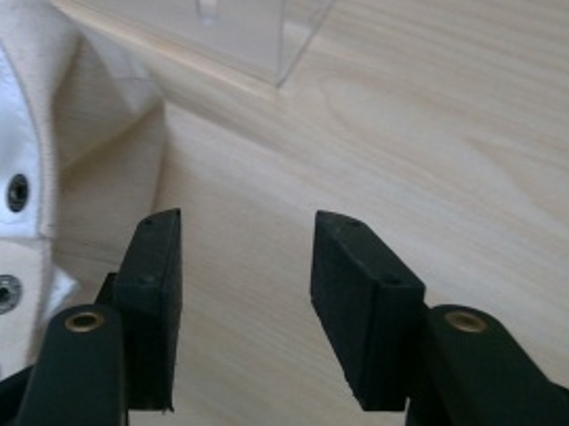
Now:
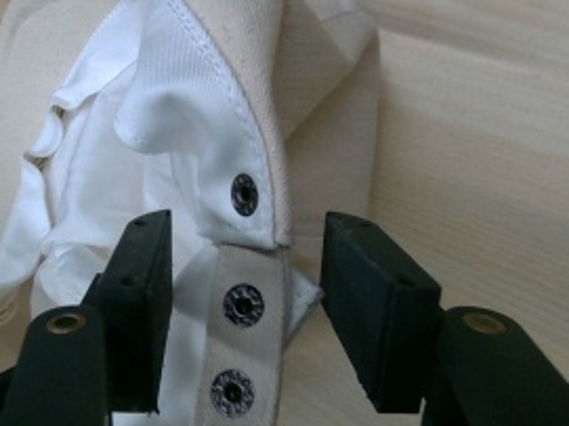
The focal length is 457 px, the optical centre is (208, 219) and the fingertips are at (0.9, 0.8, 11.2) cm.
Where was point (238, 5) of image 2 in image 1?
[35, 35]
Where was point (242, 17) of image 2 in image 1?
[36, 45]
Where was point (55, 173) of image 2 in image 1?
out of view
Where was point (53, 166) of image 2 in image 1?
out of view
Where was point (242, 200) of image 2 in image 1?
[16, 198]
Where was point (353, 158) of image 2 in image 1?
[134, 199]
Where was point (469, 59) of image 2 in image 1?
[232, 138]
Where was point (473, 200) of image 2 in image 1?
[228, 247]
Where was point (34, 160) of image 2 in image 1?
out of view
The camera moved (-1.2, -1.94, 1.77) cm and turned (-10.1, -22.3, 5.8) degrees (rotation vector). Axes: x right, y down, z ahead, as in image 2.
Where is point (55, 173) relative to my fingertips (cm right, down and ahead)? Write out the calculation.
Match in image 1: out of view, so can't triangulate
Depth ≈ 25.3 cm
Right of the camera = (x - centre x) · depth / focal length = (55 - 208) · 25.3 / 457 = -8.5 cm
Down from the camera = (y - centre y) · depth / focal length = (173 - 219) · 25.3 / 457 = -2.5 cm
Offset = (right, down, depth) - fingertips = (-8.5, -2.5, 25.3) - (0.9, 0.8, 11.2) = (-9.4, -3.3, 14.1) cm
Is that point where the fingertips would close? no
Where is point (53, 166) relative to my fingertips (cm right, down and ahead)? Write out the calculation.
Match in image 1: out of view, so can't triangulate
Depth ≈ 25.4 cm
Right of the camera = (x - centre x) · depth / focal length = (53 - 208) · 25.4 / 457 = -8.6 cm
Down from the camera = (y - centre y) · depth / focal length = (166 - 219) · 25.4 / 457 = -2.9 cm
Offset = (right, down, depth) - fingertips = (-8.6, -2.9, 25.4) - (0.9, 0.8, 11.2) = (-9.5, -3.7, 14.2) cm
Is that point where the fingertips would close? no
